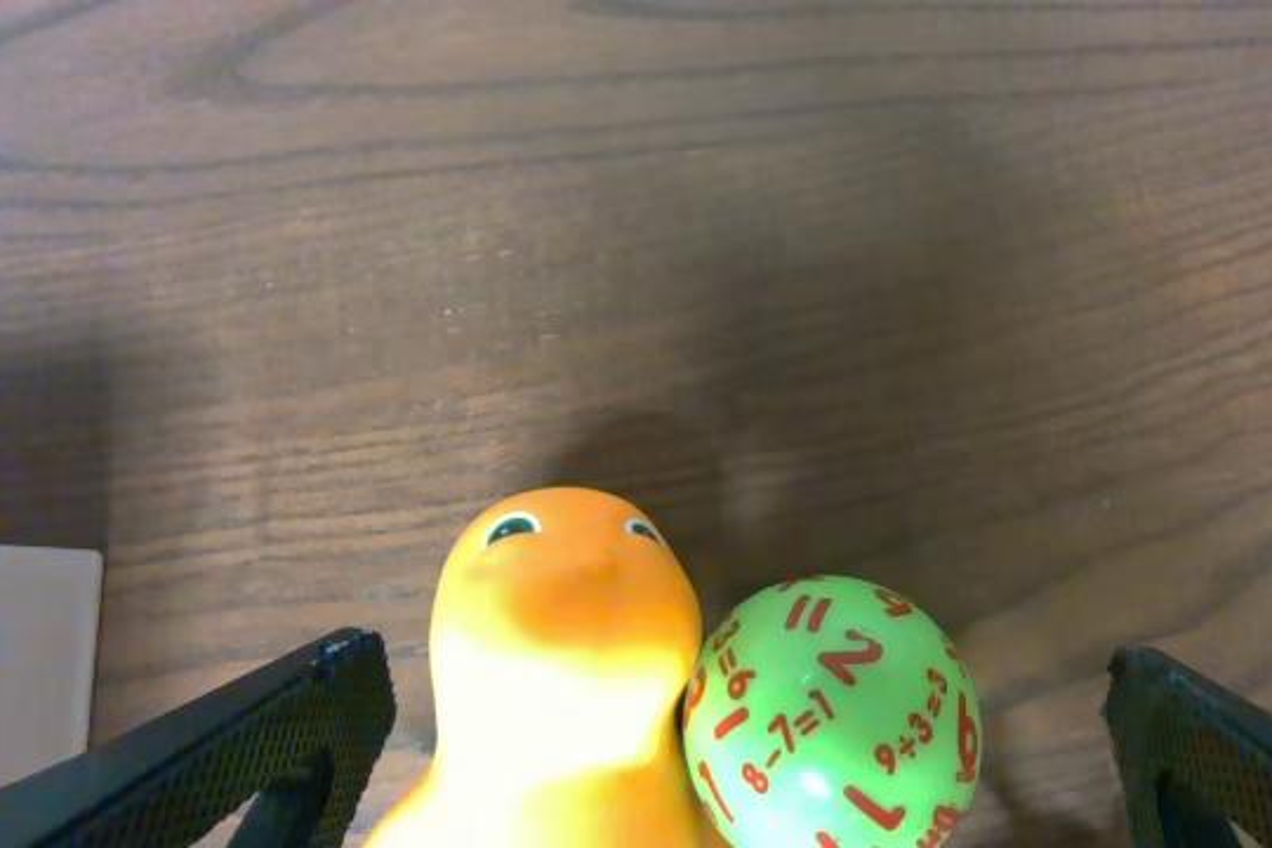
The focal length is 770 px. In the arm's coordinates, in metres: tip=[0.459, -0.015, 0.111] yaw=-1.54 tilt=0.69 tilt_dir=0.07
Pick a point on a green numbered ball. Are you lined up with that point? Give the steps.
Green numbered ball: at (830, 717)
Spot straight below the gripper: (752, 673)
Gap right in the picture ≈ 0.015 m
Gap up in the picture ≈ -0.007 m
Picture right, in the arm's axes = (cos(yaw), sin(yaw)) = (cos(-1.54), sin(-1.54)) = (0.031, -1.000)
Picture up, in the arm's axes = (-sin(yaw), cos(yaw)) = (1.000, 0.031)
Move = gap right * picture right + gap up * picture up = 0.015 * (0.031, -1.000) + (-0.007) * (1.000, 0.031) = (-0.007, -0.015) m
Goal = tip + move = (0.459, -0.015) + (-0.007, -0.015) = (0.452, -0.030) m
Length of the move = sqrt((-0.007)^2 + (-0.015)^2) = 0.017 m
Lined up (within 0.02 m)? 0.017 < 0.02, so yes
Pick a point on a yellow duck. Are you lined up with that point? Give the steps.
Yellow duck: at (568, 615)
Spot straight below the gripper: (752, 673)
Gap right in the picture ≈ -0.037 m
Gap up in the picture ≈ 0.011 m
Picture right, in the arm's axes = (cos(yaw), sin(yaw)) = (cos(-1.54), sin(-1.54)) = (0.031, -1.000)
Picture up, in the arm's axes = (-sin(yaw), cos(yaw)) = (1.000, 0.031)
Move = gap right * picture right + gap up * picture up = -0.037 * (0.031, -1.000) + 0.011 * (1.000, 0.031) = (0.010, 0.037) m
Goal = tip + move = (0.459, -0.015) + (0.010, 0.037) = (0.469, 0.022) m
Length of the move = sqrt(0.010^2 + 0.037^2) = 0.038 m
Lined up (within 0.02 m)? 0.038 >= 0.02, so no
